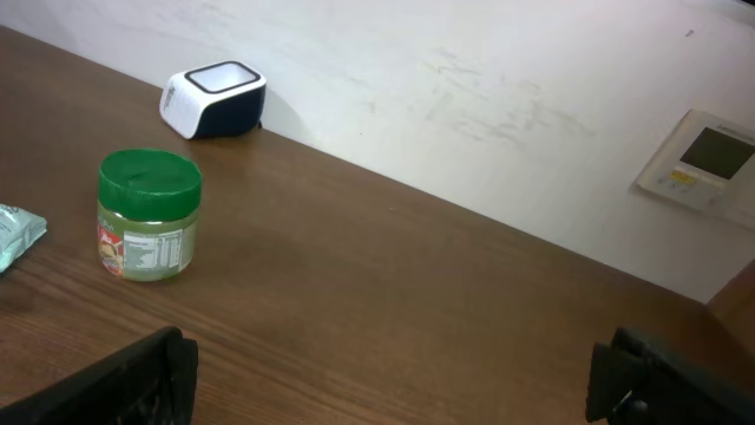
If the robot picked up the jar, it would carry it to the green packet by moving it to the left in the frame.
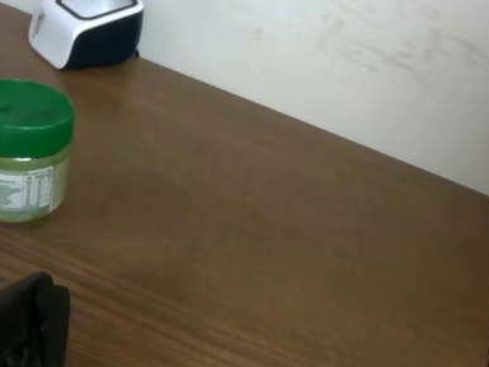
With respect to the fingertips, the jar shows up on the left side of the frame.
